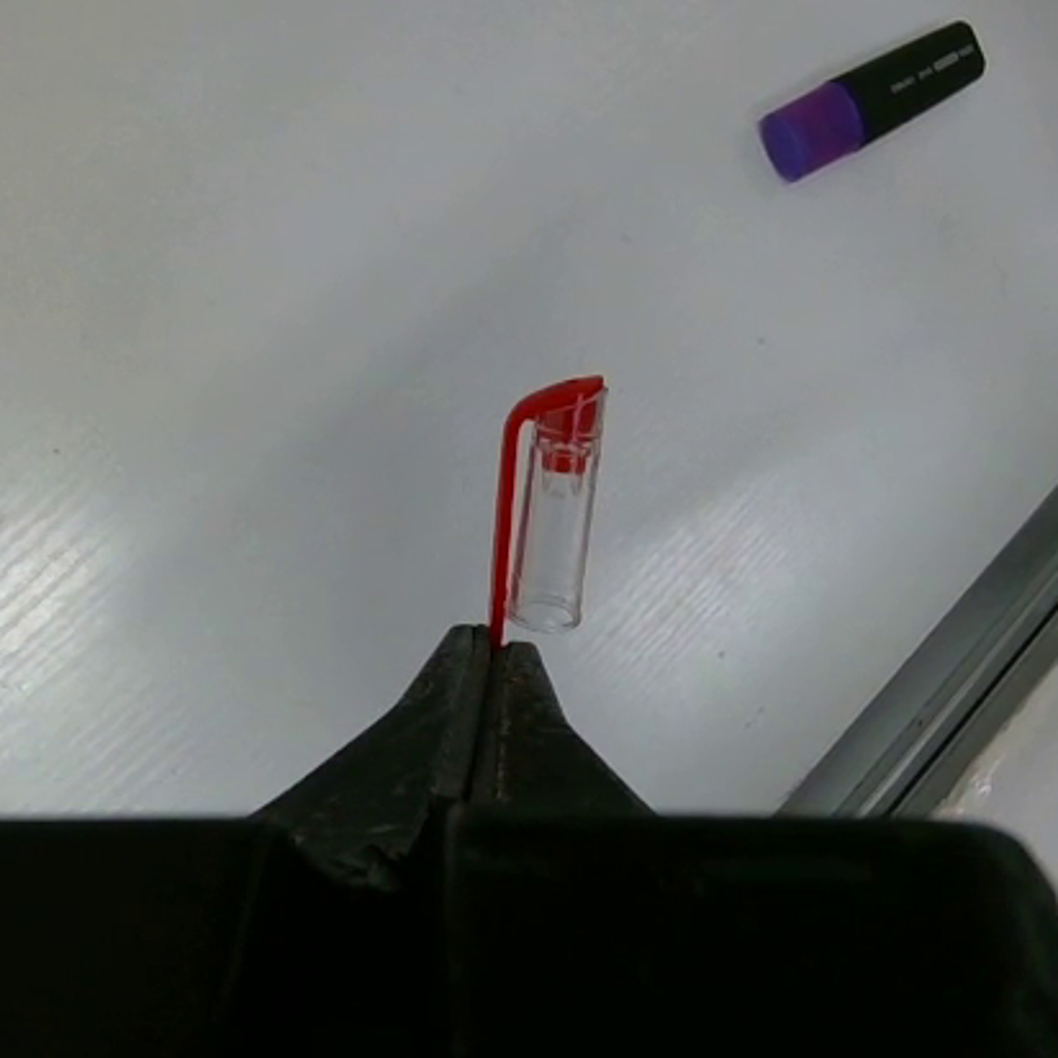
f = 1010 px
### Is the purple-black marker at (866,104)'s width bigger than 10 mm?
yes

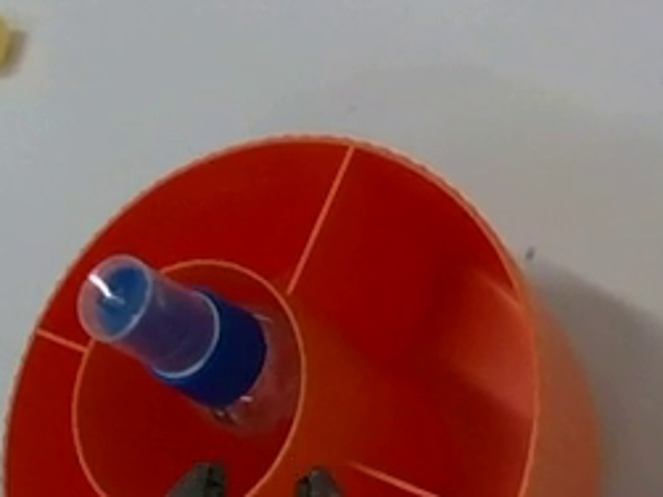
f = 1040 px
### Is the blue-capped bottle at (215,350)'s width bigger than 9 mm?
yes

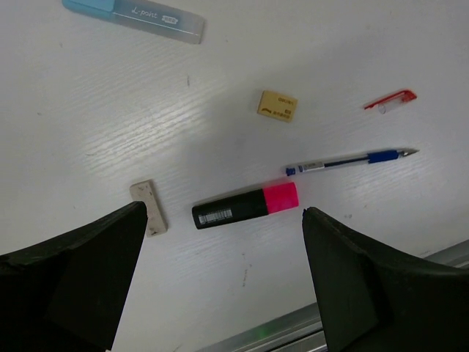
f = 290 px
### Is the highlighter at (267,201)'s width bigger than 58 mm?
no

